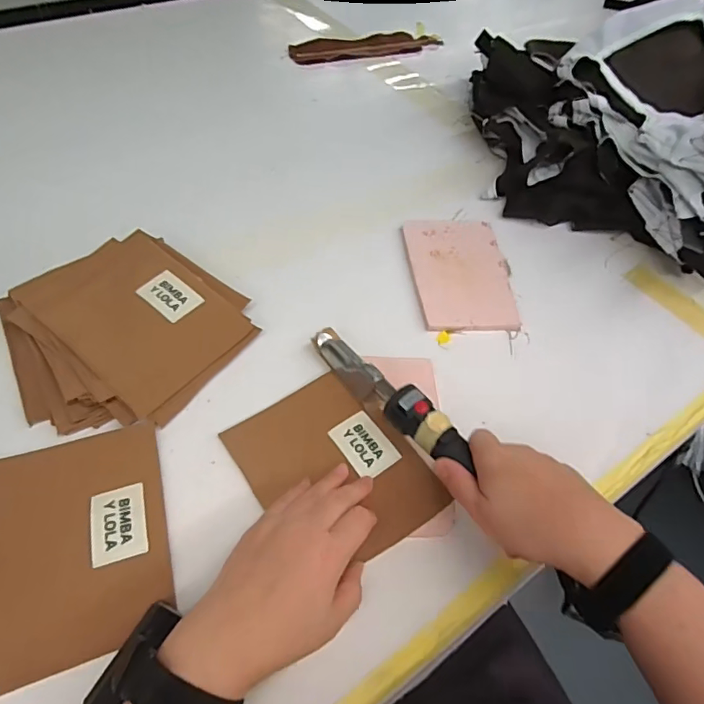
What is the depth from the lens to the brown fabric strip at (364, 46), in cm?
99.5
